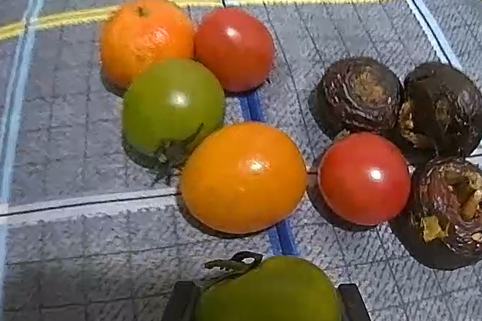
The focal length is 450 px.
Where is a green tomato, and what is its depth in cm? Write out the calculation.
Position in the image: (174, 106)
Edges: (131, 146), (211, 71)
Size in pixels = sqrt((211 - 131)^2 + (146 - 71)^2) = 110 px
True size ≈ 3.7 cm
Distance = focal length * true size / size in pixels = 450 * 3.7 / 110 = 15.1 cm
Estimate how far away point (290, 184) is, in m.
0.137
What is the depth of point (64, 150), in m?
0.164
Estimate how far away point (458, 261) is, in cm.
14.1
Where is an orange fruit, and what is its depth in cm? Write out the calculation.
Position in the image: (243, 179)
Edges: (191, 213), (295, 144)
Size in pixels = sqrt((295 - 191)^2 + (213 - 144)^2) = 125 px
True size ≈ 3.9 cm
Distance = focal length * true size / size in pixels = 450 * 3.9 / 125 = 14.0 cm
